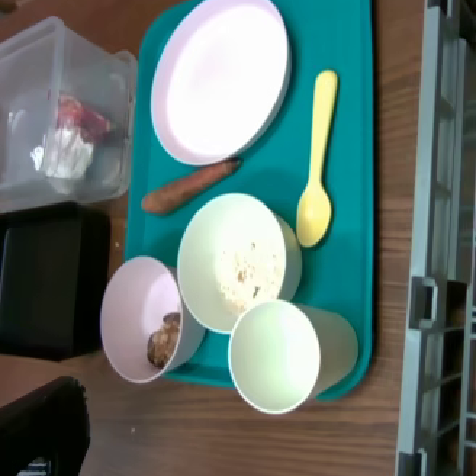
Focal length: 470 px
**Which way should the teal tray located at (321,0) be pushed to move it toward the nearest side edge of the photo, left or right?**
right

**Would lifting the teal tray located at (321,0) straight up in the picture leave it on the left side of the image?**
no

